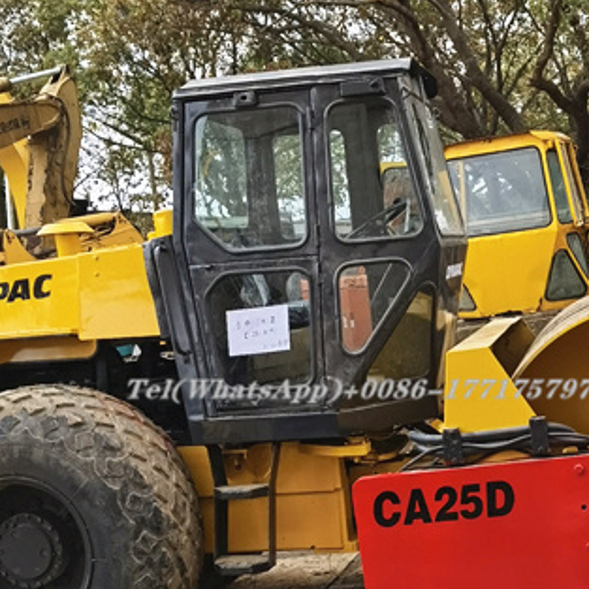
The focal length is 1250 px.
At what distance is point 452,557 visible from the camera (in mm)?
4478

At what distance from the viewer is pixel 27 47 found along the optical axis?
2641cm

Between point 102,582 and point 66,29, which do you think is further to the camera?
point 66,29

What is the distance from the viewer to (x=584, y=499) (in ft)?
14.3

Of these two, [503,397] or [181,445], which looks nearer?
[503,397]

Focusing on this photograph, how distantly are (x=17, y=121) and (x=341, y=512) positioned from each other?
410 centimetres

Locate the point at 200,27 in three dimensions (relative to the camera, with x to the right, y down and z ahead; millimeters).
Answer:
(-1157, -3296, 15391)

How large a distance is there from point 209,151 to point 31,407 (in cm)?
124

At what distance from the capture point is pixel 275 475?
516cm

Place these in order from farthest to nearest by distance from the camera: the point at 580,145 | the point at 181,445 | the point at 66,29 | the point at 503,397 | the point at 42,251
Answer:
the point at 66,29, the point at 580,145, the point at 42,251, the point at 181,445, the point at 503,397

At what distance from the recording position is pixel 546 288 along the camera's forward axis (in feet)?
32.6

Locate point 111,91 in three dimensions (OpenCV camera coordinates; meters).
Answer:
(-2.89, -3.23, 19.90)

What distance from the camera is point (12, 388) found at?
226 inches

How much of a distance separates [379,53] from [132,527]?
13382mm

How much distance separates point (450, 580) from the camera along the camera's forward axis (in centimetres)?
448

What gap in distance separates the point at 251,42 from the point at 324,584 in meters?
11.6

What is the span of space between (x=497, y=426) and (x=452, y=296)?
83 centimetres

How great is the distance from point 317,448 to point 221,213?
40.7 inches

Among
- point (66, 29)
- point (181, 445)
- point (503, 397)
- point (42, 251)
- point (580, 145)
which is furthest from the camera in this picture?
point (66, 29)

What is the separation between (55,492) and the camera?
194 inches

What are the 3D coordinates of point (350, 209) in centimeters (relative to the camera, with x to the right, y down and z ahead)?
(22, -34, 493)

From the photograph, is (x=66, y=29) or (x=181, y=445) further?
(x=66, y=29)

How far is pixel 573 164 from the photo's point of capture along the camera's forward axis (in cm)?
1026
